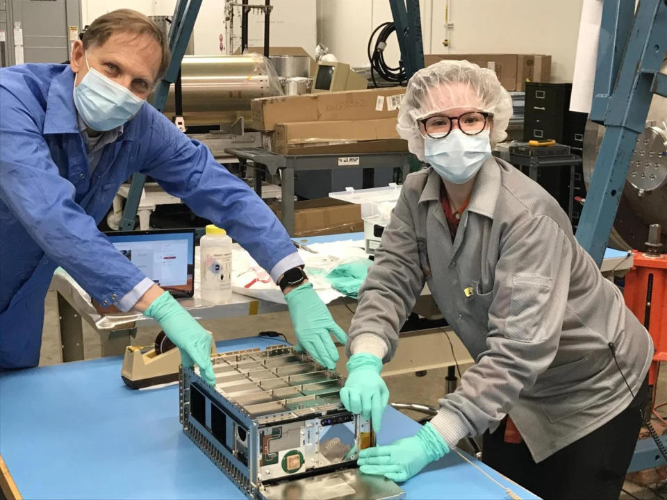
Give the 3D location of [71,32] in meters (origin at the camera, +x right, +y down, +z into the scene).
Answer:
(-2.03, -1.69, 6.00)

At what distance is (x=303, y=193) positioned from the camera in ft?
21.8

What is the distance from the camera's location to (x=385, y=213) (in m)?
2.31

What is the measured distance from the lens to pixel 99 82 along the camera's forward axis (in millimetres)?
1509

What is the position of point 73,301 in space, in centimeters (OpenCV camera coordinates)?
(-69, 14, 204)

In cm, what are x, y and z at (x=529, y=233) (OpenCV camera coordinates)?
(33, -3, 131)

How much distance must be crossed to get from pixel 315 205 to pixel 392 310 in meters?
3.29

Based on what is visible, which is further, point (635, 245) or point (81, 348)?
point (635, 245)

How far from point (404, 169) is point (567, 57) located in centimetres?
145

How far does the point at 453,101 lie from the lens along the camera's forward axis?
1430mm

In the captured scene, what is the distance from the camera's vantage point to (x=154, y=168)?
1.78 meters

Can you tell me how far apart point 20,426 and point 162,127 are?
27.6 inches

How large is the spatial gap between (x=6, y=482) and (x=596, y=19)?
1815 millimetres

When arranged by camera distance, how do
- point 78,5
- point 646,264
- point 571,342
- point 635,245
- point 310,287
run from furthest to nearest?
point 78,5
point 635,245
point 646,264
point 310,287
point 571,342

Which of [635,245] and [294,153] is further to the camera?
[294,153]

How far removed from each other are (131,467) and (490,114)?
909 millimetres

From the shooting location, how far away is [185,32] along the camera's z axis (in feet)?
12.6

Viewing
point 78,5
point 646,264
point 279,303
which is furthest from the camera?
point 78,5

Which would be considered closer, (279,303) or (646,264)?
(279,303)

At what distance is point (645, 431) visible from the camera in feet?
8.59

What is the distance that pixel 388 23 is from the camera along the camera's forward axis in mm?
5840

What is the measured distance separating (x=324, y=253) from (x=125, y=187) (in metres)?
2.67

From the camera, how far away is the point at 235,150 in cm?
481
